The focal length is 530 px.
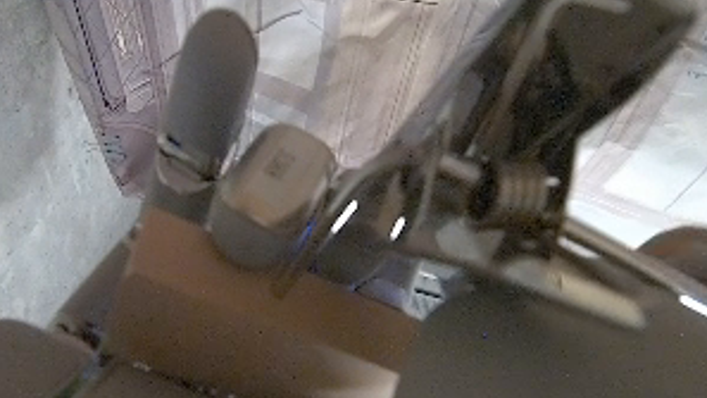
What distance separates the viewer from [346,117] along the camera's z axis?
2.393ft

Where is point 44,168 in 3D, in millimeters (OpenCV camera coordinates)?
(-585, -54, 953)

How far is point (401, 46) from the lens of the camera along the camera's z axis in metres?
0.673

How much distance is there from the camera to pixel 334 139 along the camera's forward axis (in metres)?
0.747

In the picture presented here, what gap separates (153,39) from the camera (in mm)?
775

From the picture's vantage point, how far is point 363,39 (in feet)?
2.253

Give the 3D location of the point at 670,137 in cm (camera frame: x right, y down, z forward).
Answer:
(33.3, -5.5, 62.7)

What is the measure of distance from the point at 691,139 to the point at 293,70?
0.463 m

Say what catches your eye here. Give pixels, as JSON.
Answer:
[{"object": "metal clip", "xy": [546, 53]}]

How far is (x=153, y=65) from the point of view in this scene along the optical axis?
80.3cm

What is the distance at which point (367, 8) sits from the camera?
0.666 meters

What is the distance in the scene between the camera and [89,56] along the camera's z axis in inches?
31.45
